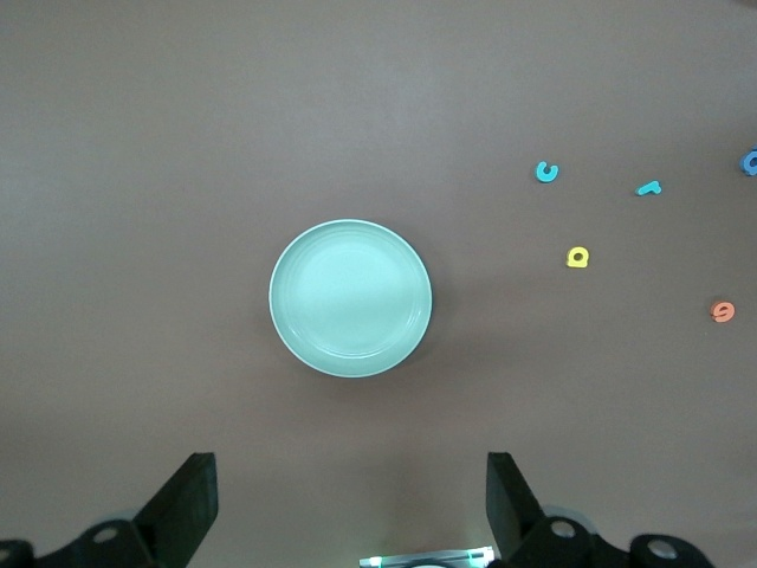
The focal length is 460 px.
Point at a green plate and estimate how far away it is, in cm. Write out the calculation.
Position in the image: (350, 298)
Opposite edges: (269, 298), (432, 298)
Size in the image = 432 − 269 = 163 px
True size ≈ 19.9 cm
Distance = focal length × true size ÷ size in the image = 460 × 19.9 ÷ 163 = 56.2 cm
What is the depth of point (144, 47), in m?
0.527
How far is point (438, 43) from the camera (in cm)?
51.8
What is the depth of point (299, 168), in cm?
55.2
